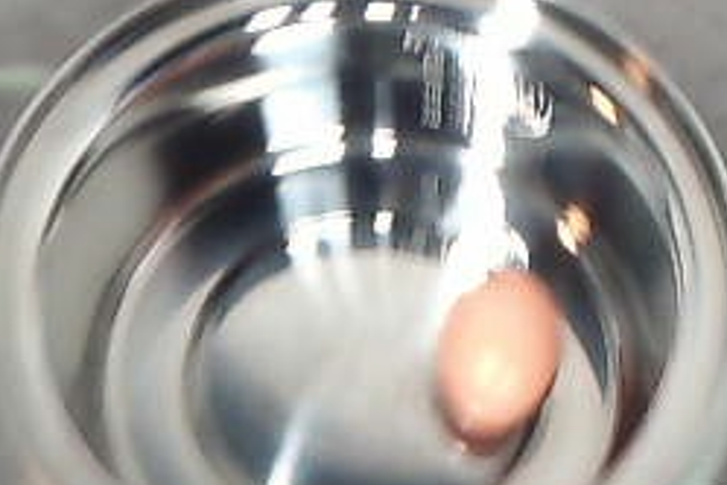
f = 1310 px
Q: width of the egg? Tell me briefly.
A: 0.047 metres
